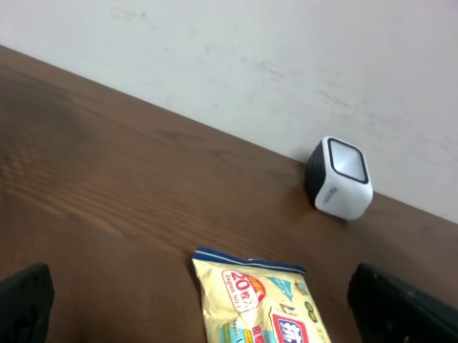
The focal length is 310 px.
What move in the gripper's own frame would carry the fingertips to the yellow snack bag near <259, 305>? right 5.3 centimetres; down 14.2 centimetres; forward 11.2 centimetres
